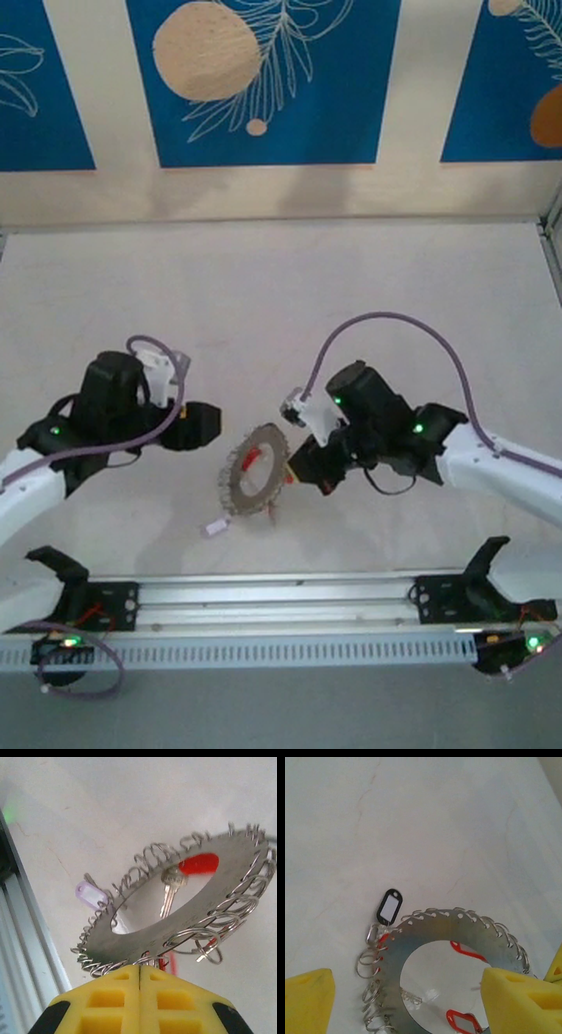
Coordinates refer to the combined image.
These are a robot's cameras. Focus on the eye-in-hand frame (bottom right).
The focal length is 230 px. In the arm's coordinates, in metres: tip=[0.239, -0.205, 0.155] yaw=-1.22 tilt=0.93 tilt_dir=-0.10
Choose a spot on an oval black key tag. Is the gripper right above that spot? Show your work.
Oval black key tag: pixel (389, 907)
Spot straight below the gripper: (332, 979)
Gap right in the picture ≈ 0.053 m
Gap up in the picture ≈ 0.075 m
Picture right, in the arm's axes = (cos(yaw), sin(yaw)) = (cos(-1.22), sin(-1.22)) = (0.344, -0.939)
Picture up, in the arm's axes = (-sin(yaw), cos(yaw)) = (0.939, 0.344)
Move = gap right × picture right + gap up × picture up = 0.053 × (0.344, -0.939) + 0.075 × (0.939, 0.344) = (0.089, -0.024) m
New position = tip + move = (0.239, -0.205) + (0.089, -0.024) = (0.328, -0.229) m
Distance to move = √(0.089² + (-0.024)²) = 0.092 m
Lined up (within 0.02 m)? 0.092 ≥ 0.02, so no
